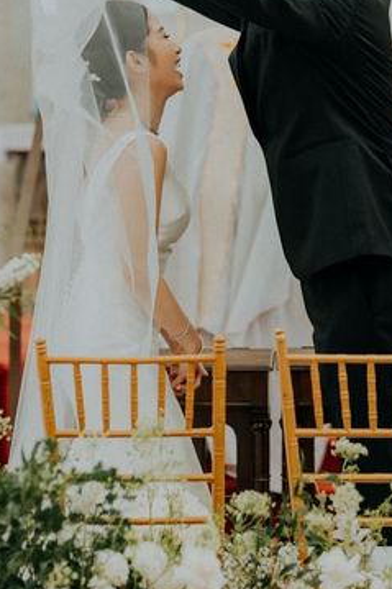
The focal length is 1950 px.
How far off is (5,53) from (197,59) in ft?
19.5

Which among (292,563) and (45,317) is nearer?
(292,563)

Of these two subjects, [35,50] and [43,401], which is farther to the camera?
[35,50]

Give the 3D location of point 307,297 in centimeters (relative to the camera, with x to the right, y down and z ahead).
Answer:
(27, 1, 481)

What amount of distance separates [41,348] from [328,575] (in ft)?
2.65

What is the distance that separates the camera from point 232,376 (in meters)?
4.99

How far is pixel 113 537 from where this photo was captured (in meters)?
3.22

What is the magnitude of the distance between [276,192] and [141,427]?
168 cm

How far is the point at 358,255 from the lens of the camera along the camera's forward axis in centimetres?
463

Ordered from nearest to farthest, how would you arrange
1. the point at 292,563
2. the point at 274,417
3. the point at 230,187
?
the point at 292,563 < the point at 274,417 < the point at 230,187

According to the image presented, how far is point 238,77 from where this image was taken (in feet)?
15.8

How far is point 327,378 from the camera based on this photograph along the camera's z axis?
4656 millimetres

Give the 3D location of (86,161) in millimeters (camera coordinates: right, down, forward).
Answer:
(-279, -337, 4954)

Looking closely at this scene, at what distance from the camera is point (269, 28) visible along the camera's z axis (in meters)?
4.55

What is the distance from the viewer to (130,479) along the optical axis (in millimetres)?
3270

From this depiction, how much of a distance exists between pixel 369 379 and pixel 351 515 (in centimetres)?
54

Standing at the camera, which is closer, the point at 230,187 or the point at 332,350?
the point at 332,350

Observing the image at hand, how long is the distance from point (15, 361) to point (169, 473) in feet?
11.5

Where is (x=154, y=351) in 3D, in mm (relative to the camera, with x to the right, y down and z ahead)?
(-105, 146, 5015)

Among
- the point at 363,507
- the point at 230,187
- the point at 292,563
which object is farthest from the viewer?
the point at 230,187

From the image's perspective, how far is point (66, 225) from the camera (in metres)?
4.93

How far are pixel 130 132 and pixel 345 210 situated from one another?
0.64m

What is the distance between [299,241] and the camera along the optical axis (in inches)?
187
